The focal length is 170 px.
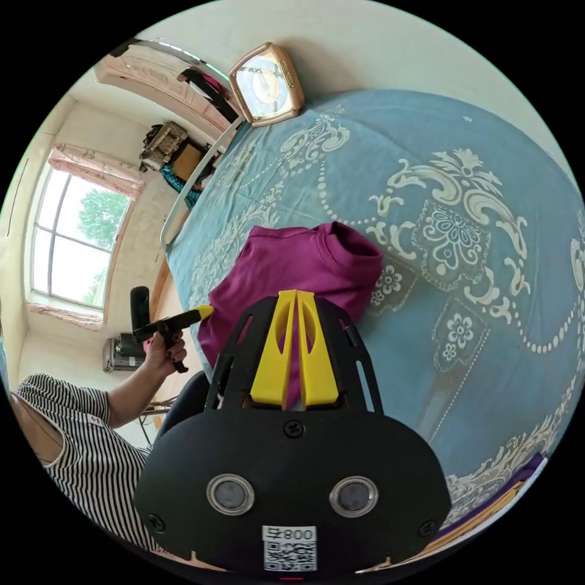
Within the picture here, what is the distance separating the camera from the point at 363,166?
32.1 centimetres

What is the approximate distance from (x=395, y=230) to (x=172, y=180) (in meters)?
3.221

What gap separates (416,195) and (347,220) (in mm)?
156

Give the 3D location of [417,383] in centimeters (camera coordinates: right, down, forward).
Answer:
(18.5, 13.1, 19.9)

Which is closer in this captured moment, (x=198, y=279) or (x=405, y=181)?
(x=405, y=181)

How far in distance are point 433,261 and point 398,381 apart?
0.657 feet

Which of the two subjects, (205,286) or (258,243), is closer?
(258,243)

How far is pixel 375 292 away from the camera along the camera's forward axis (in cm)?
26.9

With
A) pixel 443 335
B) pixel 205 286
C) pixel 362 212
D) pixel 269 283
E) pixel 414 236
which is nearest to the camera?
pixel 443 335

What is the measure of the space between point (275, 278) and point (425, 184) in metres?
0.382

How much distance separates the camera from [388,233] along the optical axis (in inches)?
10.79

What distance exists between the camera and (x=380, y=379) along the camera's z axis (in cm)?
23.2

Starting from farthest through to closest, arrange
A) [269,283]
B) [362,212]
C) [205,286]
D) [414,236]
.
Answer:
[205,286] > [269,283] > [362,212] > [414,236]

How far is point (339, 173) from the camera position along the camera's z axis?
14.07 inches

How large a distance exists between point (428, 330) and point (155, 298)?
476.2 cm

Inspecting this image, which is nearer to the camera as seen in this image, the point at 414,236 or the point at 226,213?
the point at 414,236

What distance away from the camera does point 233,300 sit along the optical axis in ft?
1.380

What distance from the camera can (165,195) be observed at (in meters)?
2.445

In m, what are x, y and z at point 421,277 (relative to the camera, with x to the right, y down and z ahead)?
(0.205, -0.031, 0.229)

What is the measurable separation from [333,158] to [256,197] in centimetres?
29.0

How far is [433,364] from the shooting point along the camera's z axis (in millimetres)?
192

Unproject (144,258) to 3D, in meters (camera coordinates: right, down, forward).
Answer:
(-3.230, -0.838, 2.775)

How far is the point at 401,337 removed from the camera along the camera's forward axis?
230mm
